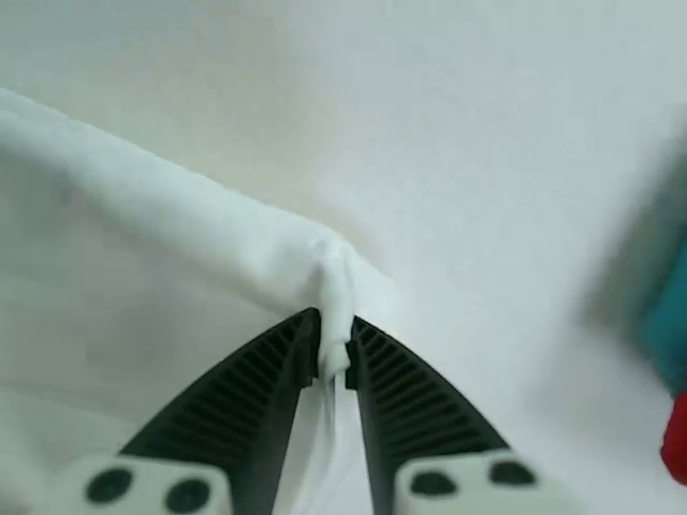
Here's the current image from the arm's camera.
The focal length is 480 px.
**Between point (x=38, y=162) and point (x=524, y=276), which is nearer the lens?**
point (x=38, y=162)

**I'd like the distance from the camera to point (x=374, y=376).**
approximately 106 millimeters

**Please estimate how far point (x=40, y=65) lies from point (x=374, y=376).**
approximately 141 millimeters

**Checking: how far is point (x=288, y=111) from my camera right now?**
approximately 155 millimeters

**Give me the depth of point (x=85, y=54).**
approximately 150 millimeters

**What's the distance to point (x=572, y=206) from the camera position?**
approximately 166 millimeters

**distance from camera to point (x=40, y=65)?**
approximately 151 millimeters

